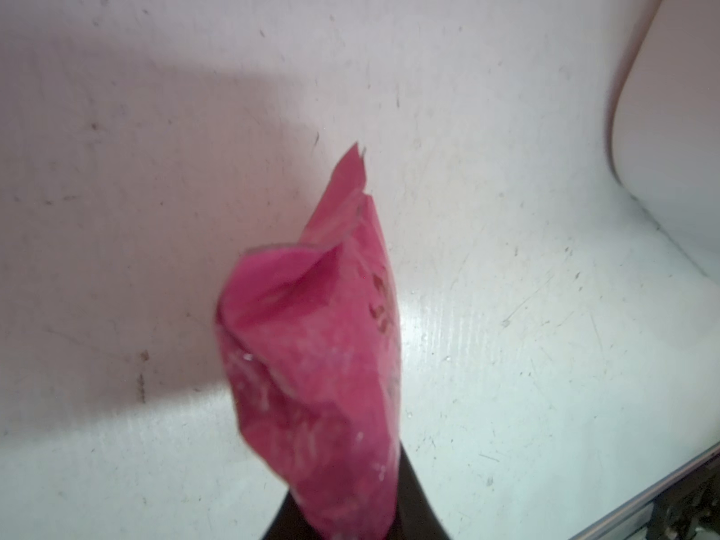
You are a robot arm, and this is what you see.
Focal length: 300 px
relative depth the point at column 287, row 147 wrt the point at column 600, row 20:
-40 mm
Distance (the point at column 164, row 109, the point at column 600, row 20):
184 mm
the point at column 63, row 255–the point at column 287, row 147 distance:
71 mm
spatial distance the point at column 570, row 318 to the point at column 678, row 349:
152 mm
